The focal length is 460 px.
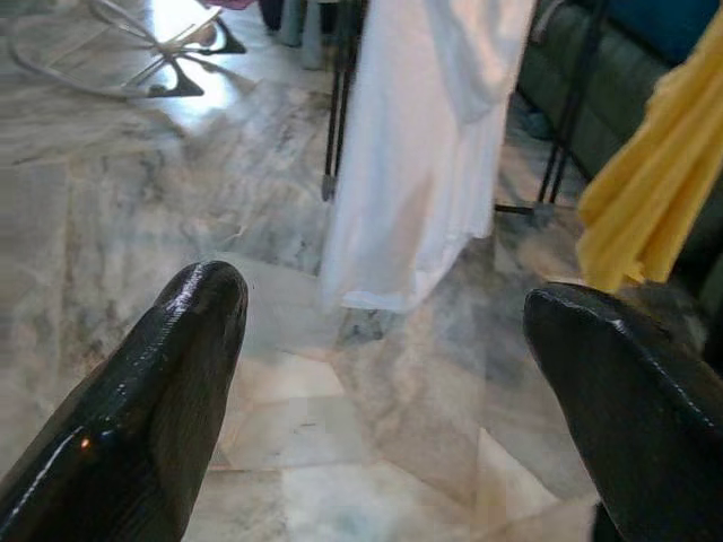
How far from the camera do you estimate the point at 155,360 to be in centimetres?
6.4

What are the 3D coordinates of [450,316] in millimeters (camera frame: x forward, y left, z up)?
(1021, -192, -103)

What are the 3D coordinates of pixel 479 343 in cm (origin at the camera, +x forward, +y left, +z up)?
(98.0, -24.8, -15.7)

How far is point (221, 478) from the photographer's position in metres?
0.747

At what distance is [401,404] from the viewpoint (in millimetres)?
867

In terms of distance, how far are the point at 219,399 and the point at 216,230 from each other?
1.095 metres

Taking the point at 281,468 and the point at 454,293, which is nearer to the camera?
the point at 281,468

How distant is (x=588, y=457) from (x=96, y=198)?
130.7 centimetres

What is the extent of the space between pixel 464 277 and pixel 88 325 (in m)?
0.819

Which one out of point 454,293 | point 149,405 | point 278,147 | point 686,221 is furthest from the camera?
point 278,147

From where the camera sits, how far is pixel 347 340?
0.949m

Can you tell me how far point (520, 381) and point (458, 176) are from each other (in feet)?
1.455

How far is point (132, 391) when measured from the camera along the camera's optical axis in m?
0.059

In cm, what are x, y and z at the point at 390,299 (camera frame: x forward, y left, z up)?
(83.6, -4.8, -5.3)

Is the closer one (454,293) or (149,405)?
(149,405)

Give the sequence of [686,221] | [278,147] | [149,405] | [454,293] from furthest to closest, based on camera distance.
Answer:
[278,147]
[454,293]
[686,221]
[149,405]

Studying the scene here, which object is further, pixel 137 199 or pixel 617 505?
pixel 137 199

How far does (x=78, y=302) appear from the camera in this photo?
935 mm

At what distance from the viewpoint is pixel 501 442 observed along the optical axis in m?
0.840

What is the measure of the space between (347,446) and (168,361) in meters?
0.796

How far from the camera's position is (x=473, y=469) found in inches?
31.59

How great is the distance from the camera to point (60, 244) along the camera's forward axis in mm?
1036

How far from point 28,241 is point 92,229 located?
0.128 meters
